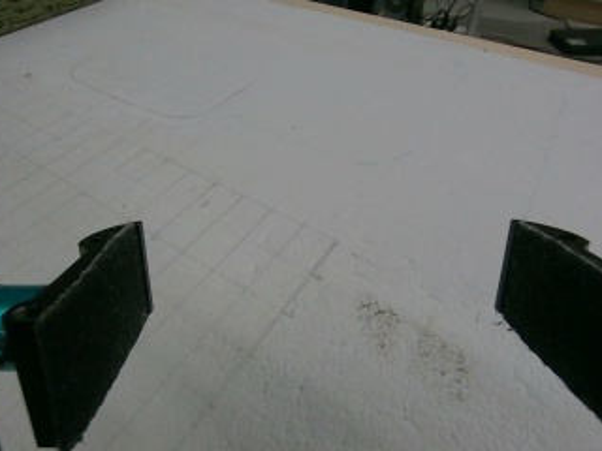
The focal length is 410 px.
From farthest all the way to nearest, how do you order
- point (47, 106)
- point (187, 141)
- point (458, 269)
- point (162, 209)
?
point (47, 106) > point (187, 141) > point (162, 209) > point (458, 269)

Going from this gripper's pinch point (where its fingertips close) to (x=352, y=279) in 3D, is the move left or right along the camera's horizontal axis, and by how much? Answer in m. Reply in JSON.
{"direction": "right", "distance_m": 0.021}

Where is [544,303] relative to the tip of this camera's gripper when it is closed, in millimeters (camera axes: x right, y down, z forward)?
(47, 10, -26)

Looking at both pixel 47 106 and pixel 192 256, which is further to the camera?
pixel 47 106

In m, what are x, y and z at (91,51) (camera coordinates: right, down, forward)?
(-0.184, -0.153, 0.348)

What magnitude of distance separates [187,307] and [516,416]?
0.437 ft

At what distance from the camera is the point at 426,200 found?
22.7 centimetres

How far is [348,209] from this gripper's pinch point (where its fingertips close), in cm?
11.0

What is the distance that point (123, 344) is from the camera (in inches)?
3.17

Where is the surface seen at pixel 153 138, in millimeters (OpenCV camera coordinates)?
(-96, -57, 261)

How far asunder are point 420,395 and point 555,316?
84 mm

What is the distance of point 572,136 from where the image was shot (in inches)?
10.69

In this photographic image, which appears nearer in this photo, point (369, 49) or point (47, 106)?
point (47, 106)

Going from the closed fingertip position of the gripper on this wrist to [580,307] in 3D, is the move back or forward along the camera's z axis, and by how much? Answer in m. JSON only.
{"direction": "back", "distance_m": 0.035}

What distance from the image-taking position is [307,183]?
23.4cm

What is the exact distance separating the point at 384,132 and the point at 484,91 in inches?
3.91

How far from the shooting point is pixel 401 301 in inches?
7.14

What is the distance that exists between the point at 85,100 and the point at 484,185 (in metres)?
0.277

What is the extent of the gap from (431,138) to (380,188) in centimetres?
6.3

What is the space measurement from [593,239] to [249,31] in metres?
0.322

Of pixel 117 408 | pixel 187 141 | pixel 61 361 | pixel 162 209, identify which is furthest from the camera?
pixel 187 141

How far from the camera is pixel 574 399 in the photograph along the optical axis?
155mm

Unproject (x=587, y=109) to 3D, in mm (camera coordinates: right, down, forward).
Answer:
(200, -81, 295)

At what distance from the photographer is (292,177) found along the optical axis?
236 millimetres

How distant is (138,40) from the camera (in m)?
0.365

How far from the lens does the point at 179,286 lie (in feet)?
0.600

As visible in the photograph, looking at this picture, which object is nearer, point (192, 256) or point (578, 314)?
point (578, 314)
